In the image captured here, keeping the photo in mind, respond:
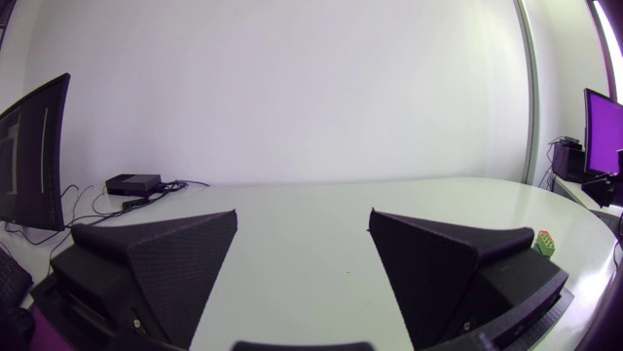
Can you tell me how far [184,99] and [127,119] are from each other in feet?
1.045

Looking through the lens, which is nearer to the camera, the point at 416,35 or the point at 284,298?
the point at 284,298

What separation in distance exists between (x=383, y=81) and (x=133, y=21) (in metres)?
1.112

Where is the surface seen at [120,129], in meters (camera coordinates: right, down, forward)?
(-0.806, -0.130, 0.736)

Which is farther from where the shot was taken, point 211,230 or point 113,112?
point 113,112

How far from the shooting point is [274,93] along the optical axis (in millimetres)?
745

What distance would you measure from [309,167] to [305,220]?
0.979 ft

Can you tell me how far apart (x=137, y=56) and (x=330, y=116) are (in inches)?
33.62

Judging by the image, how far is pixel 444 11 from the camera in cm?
67.9

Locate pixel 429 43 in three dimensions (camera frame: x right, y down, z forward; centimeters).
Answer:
(53.5, -47.7, 71.5)

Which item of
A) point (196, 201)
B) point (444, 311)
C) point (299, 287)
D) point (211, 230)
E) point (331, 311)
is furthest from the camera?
point (196, 201)

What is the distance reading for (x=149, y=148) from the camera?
2.505ft

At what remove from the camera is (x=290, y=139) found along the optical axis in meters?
0.781

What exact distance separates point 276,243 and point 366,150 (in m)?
0.511

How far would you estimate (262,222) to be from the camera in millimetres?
523

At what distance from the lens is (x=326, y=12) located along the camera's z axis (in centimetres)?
68.3

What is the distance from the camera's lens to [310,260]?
375mm

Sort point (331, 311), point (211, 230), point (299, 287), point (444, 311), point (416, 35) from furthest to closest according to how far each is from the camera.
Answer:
point (416, 35) > point (299, 287) > point (331, 311) > point (211, 230) > point (444, 311)

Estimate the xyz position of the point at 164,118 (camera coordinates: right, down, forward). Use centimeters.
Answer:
(-54.0, -15.8, 74.3)

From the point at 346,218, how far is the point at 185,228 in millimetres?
510

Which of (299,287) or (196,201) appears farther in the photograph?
(196,201)

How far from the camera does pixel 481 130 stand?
0.802 metres

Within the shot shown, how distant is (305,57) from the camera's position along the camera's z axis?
28.36 inches
